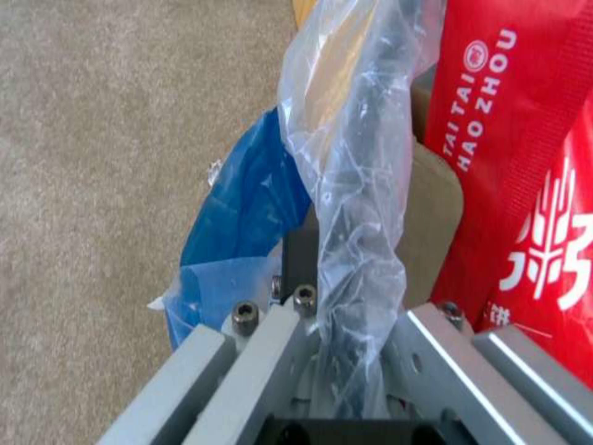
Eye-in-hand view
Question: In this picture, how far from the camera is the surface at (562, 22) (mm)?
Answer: 91 mm

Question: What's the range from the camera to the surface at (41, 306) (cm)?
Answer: 35.2 cm

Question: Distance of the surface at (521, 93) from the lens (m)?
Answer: 0.098 m

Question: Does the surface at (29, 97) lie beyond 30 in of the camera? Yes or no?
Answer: no

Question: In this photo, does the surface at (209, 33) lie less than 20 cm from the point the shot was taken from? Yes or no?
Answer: no

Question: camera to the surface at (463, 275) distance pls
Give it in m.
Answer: 0.122 m

